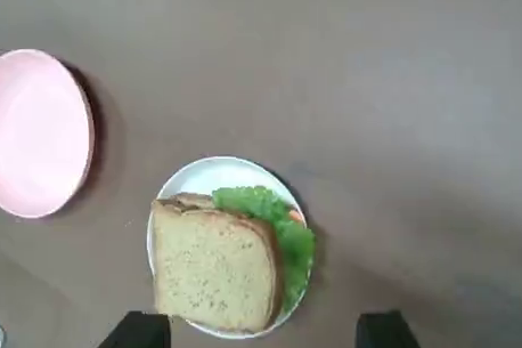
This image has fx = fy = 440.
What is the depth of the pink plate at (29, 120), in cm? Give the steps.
Real span ≈ 19.8 cm
Edge pixels: (30, 50), (30, 217)
Span in the image = 217 - 50 = 167 px
Depth = focal length × real span / span in the image = 440 × 19.8 / 167 = 52.2 cm
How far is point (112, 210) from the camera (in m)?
0.515
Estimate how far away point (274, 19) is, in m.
0.432
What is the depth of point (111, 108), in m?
0.508
